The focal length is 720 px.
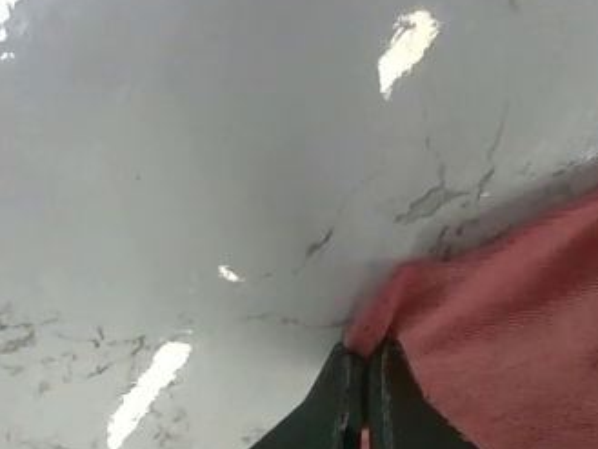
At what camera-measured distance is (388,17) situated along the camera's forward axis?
0.110 m

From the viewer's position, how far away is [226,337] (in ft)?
0.472

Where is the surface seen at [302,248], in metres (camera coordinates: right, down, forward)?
(0.001, 0.004, 0.133)

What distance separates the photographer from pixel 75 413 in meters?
0.152

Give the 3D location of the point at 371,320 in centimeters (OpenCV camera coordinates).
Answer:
(1.5, 1.9, 14.1)

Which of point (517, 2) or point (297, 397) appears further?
point (297, 397)

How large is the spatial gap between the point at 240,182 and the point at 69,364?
0.054 metres

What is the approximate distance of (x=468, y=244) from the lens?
136mm

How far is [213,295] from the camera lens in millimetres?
137

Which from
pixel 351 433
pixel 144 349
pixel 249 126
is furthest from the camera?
pixel 144 349

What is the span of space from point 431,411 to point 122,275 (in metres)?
0.062

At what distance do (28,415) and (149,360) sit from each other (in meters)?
0.029

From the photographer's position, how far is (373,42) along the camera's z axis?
112 mm

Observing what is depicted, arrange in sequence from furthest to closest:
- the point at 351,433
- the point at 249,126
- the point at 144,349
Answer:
the point at 144,349
the point at 249,126
the point at 351,433

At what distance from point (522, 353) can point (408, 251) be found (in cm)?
3.4

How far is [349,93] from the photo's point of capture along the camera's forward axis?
0.117 meters

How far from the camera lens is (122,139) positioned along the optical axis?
0.118m

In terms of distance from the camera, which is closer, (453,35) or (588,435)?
(453,35)

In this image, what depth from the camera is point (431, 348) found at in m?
0.144

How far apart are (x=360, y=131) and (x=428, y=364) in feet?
0.177

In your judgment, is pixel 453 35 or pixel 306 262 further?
pixel 306 262

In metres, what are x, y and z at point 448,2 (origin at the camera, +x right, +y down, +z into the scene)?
(0.023, -0.034, 0.109)
